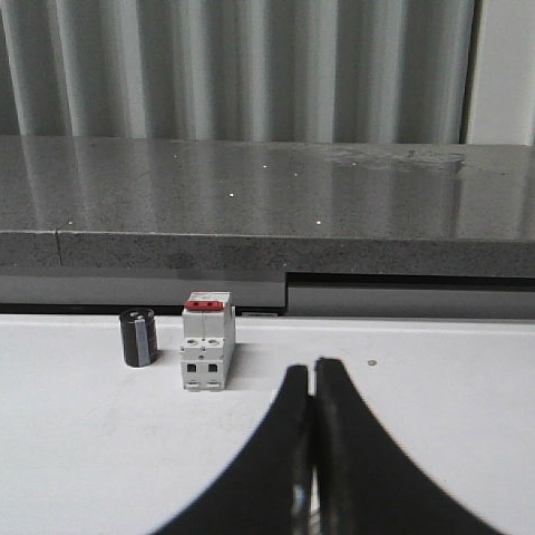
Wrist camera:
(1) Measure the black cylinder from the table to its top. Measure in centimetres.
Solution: 4.7
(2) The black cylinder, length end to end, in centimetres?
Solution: 5.0
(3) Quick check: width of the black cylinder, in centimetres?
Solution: 2.7
